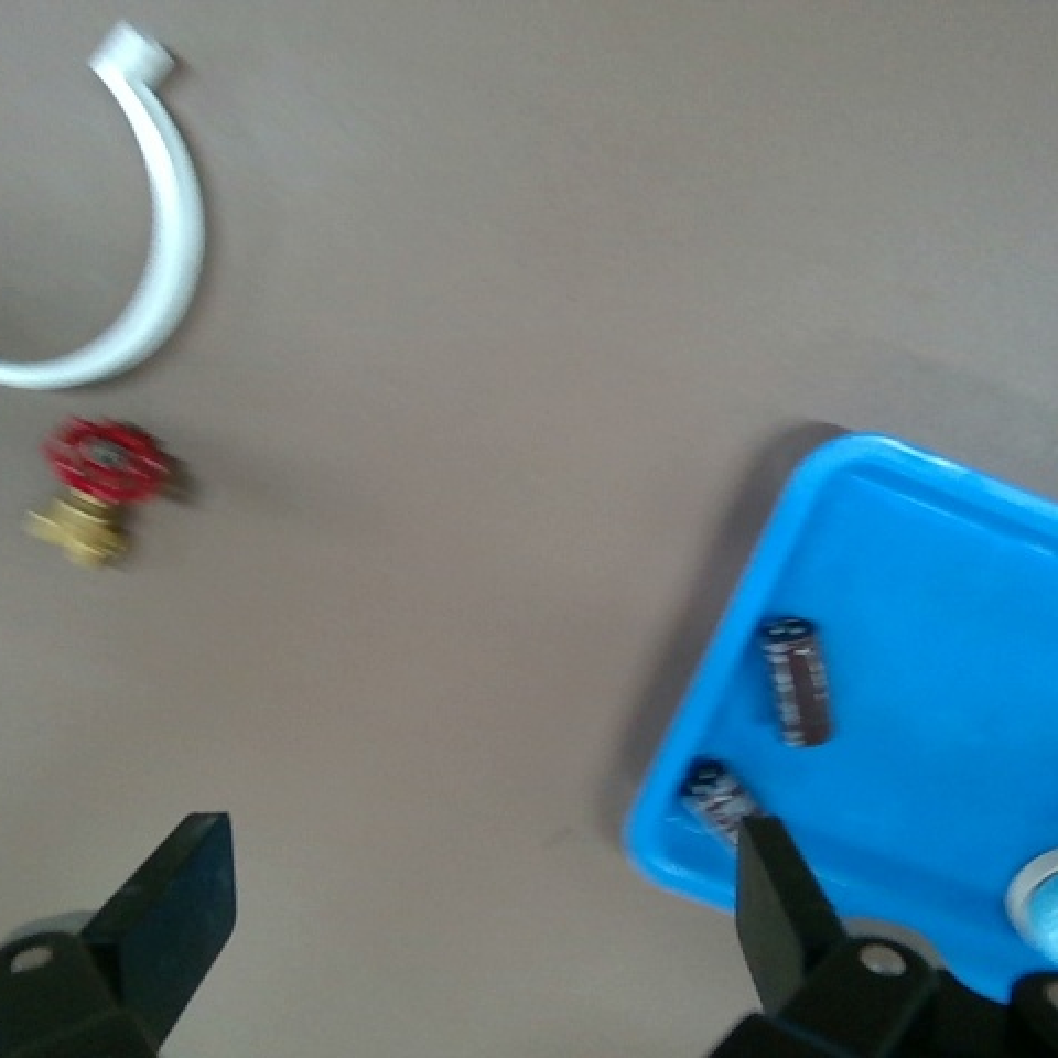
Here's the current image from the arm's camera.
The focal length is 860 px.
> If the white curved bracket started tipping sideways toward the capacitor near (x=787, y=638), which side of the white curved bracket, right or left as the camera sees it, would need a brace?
right
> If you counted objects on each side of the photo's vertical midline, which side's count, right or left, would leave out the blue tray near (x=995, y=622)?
left
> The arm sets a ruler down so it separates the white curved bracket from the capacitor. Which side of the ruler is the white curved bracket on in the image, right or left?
left
